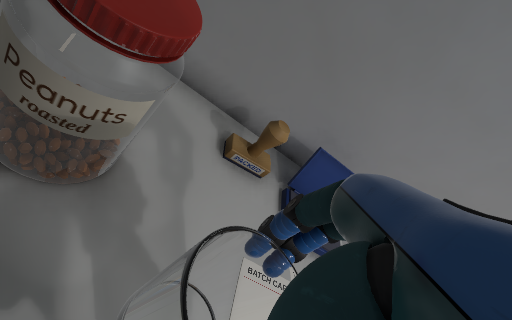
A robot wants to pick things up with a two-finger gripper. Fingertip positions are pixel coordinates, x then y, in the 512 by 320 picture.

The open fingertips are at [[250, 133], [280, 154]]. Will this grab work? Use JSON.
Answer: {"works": true}

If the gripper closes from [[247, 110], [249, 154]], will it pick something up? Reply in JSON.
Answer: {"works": false, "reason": "slips"}

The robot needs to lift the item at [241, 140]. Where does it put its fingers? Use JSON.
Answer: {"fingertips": [[245, 134], [282, 146]]}

